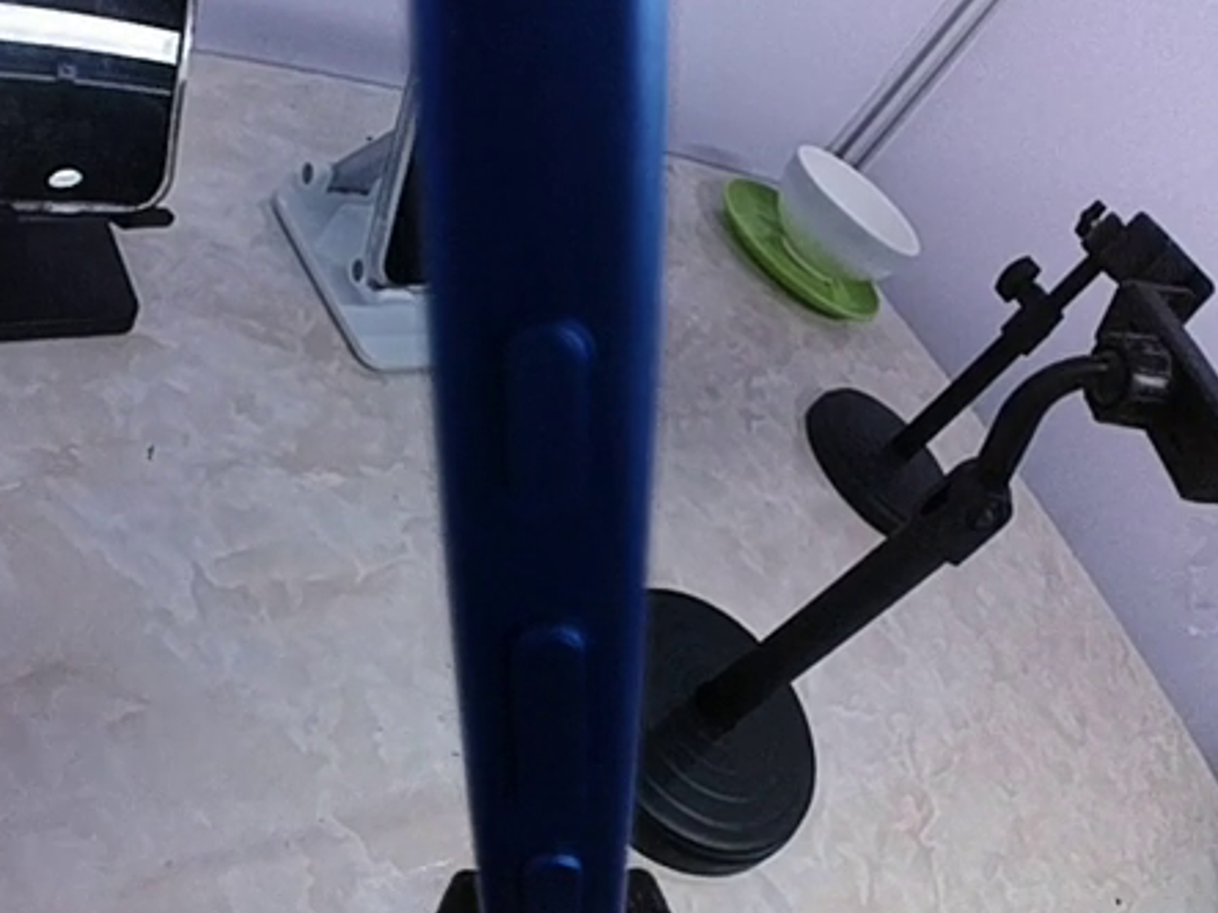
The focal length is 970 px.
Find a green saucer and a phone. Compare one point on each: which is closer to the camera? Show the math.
Green saucer: pixel (751, 204), depth ≈ 72.4 cm
Phone: pixel (70, 108), depth ≈ 26.7 cm
Depths: 26.7 < 72.4
Closer to the camera: phone
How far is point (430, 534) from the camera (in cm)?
34.5
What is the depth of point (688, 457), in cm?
46.5
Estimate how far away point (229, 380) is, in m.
0.340
